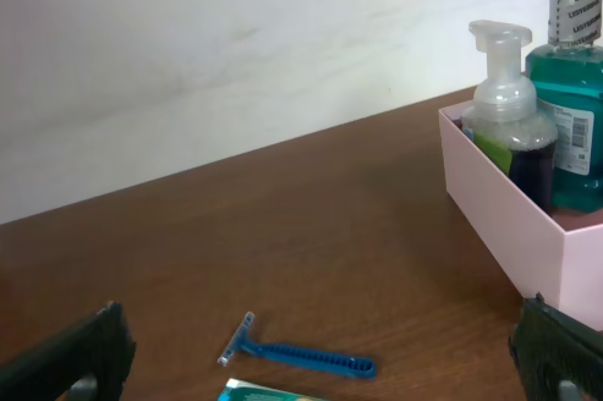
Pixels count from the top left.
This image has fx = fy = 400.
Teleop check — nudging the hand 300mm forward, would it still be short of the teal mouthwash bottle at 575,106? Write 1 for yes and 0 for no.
0
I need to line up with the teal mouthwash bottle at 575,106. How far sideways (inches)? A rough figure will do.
right 7in
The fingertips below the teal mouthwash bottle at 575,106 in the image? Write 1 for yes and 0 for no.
1
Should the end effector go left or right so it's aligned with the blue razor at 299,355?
left
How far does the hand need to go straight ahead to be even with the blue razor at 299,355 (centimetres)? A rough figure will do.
13cm
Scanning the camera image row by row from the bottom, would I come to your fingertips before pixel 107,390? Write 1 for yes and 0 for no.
0
